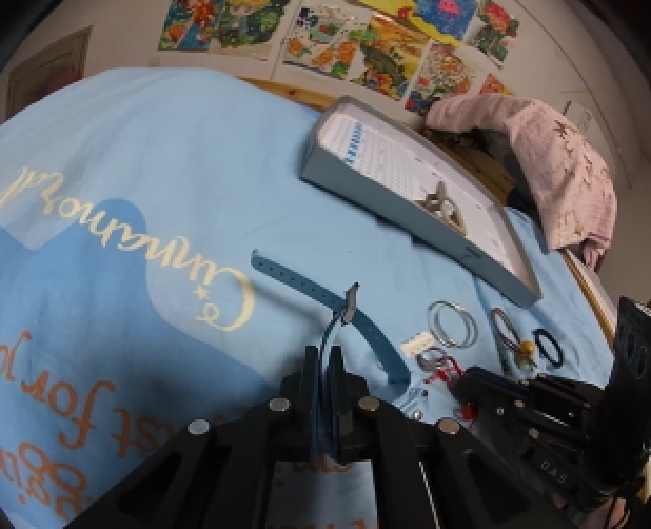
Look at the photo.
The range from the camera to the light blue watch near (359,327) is 0.12 metres.
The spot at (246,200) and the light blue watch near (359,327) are 0.12 metres apart.
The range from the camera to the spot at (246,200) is 0.17 metres.
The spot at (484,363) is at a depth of 0.17 metres.
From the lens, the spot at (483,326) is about 0.21 metres away.
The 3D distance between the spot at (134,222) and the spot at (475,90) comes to 1.36 metres.
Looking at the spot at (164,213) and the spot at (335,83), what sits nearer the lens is the spot at (164,213).
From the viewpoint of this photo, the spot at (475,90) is 0.85 metres away.
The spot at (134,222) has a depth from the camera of 0.12 metres.
